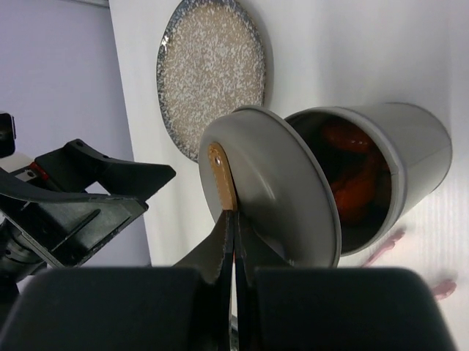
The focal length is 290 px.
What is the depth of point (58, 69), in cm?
65.6
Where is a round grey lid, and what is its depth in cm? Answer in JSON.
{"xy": [286, 197], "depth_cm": 12.0}
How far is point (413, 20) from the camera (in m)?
0.262
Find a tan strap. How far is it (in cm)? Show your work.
Location: (217, 156)
Edge pixels: (213, 142), (231, 209)
Size in pixels = √((231 - 213)² + (209 - 142)²) = 69 px
Physical size ≈ 3.4 cm
Depth = focal length × physical size / size in pixels = 290 × 3.4 / 69 = 14.3 cm
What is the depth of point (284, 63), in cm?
36.9
